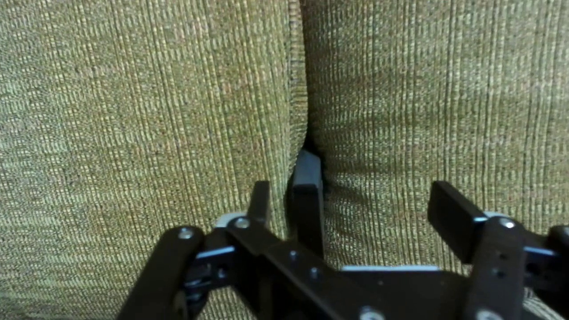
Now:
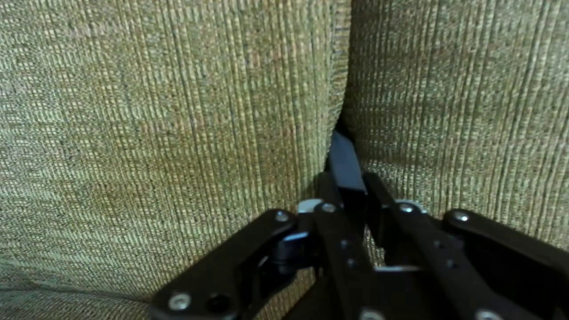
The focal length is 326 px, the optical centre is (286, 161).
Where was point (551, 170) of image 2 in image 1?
[484, 166]
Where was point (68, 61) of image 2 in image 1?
[73, 99]
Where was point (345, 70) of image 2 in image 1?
[304, 95]
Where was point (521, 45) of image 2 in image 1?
[439, 65]
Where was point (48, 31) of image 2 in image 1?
[58, 75]
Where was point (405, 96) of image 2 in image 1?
[357, 113]
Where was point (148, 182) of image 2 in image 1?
[139, 200]
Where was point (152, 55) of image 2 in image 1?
[143, 88]
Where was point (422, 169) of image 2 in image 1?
[379, 175]
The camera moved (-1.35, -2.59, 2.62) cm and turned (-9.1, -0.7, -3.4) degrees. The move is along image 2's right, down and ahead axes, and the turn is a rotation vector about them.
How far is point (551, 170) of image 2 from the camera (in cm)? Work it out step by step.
In image 1: (484, 166)
Lens distortion: small
Corrected for the turn = (484, 166) rotated by (9.1, 0.7, 3.4) degrees = (492, 126)
Disparity in x = 492 − 551 = -59 px
Pixels from centre = 492 − 286 = 206 px
Depth = (focal length × move right − pixels from centre × move ahead) ÷ disparity = (326 × (-1.35) − 206 × 2.62) ÷ (-59) = (-440.1 − 539.72) ÷ (-59) = -979.82 ÷ (-59) = 16.6 cm
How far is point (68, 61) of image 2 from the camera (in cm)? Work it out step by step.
In image 1: (73, 99)
Lens distortion: small
Corrected for the turn = (73, 99) rotated by (9.1, 0.7, 3.4) degrees = (74, 31)
Disparity in y = 31 − 61 = -30 px
Pixels from centre = 31 − 161 = -130 px
Depth = (focal length × move down − pixels from centre × move ahead) ÷ disparity = (326 × (-2.59) − (-130) × 2.62) ÷ (-30) = (-844.34 − (-340.6)) ÷ (-30) = -503.74 ÷ (-30) = 16.8 cm
